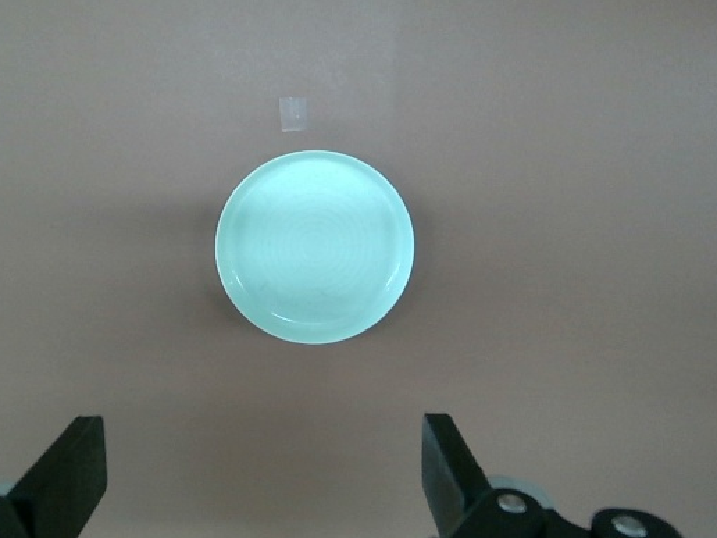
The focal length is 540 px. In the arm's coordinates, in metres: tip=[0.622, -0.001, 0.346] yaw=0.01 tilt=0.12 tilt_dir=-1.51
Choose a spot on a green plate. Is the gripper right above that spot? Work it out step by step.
Green plate: at (316, 248)
Spot straight below the gripper: (284, 212)
Error right in the picture ~ 0.030 m
Error up in the picture ~ -0.035 m
Picture right, in the arm's axes = (cos(yaw), sin(yaw)) = (cos(0.01), sin(0.01)) = (1.000, 0.010)
Picture up, in the arm's axes = (-sin(yaw), cos(yaw)) = (-0.010, 1.000)
Move = error right * picture right + error up * picture up = 0.030 * (1.000, 0.010) + (-0.035) * (-0.010, 1.000) = (0.030, -0.035) m
New position = tip + move = (0.622, -0.001) + (0.030, -0.035) = (0.652, -0.036) m
Length of the move = sqrt(0.030**2 + (-0.035)**2) = 0.046 m
Lined up (within 0.02 m)? 0.046 >= 0.02, so no
